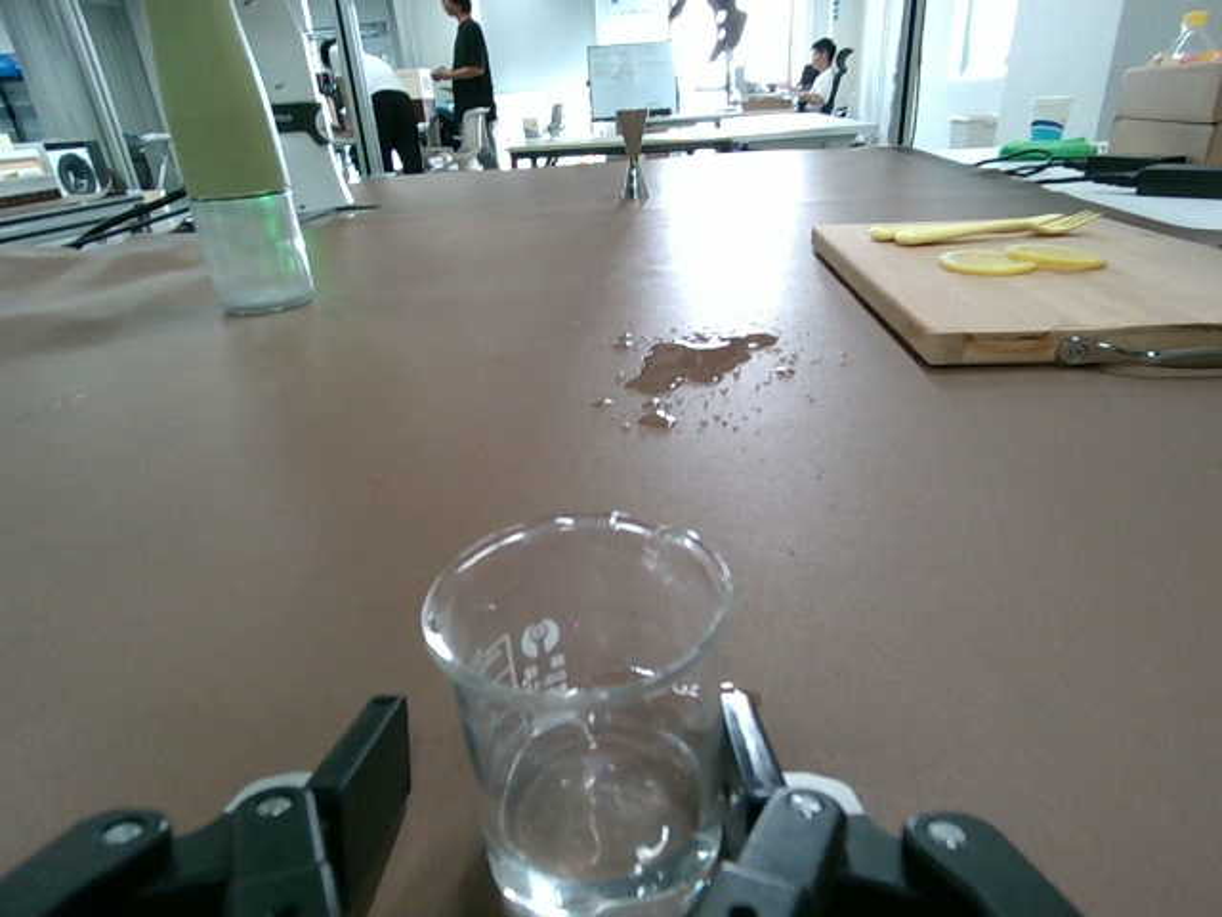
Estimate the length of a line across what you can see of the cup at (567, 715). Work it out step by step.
True size: about 4.8 cm
Endpoints: (461, 715), (720, 715)
Size in pixels = 720 - 461 = 259 px
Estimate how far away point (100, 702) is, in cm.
18.5
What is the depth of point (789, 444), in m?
0.30
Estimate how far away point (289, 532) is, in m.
0.26
